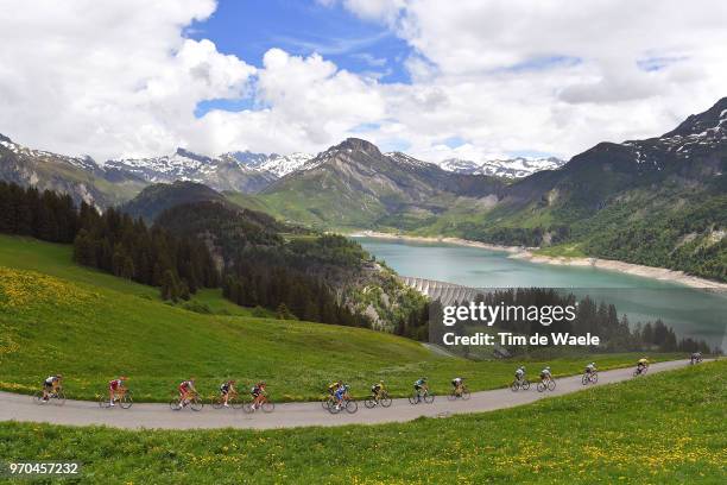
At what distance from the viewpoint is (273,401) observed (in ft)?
127

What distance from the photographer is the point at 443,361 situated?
75.5 meters

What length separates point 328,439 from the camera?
2778cm

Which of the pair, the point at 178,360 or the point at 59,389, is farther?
the point at 178,360

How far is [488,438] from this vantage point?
94.5 ft

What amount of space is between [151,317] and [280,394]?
24.7 m

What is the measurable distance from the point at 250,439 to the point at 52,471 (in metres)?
9.19

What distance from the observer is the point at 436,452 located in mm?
26266

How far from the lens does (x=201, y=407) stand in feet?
116

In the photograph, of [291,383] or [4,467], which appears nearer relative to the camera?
[4,467]

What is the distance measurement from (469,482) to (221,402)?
21.7 metres

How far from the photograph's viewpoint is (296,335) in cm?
7438

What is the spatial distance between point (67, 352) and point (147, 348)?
7433 mm

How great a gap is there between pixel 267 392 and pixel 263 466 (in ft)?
53.7

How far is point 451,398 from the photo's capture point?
45375 mm

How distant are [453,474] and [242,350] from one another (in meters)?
38.9

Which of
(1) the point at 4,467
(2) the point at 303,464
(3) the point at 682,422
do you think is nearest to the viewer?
(1) the point at 4,467

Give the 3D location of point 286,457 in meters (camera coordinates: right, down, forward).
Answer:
(-3.75, 10.50, 25.06)

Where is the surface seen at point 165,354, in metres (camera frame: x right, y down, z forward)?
(-18.64, 10.58, 48.25)

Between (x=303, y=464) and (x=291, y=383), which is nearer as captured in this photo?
(x=303, y=464)

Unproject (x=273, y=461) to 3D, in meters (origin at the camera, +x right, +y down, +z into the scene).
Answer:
(-4.26, 10.41, 24.31)

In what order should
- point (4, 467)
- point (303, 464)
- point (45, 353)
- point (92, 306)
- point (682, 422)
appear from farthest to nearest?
point (92, 306)
point (45, 353)
point (682, 422)
point (303, 464)
point (4, 467)

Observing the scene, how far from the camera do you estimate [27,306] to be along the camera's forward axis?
153ft
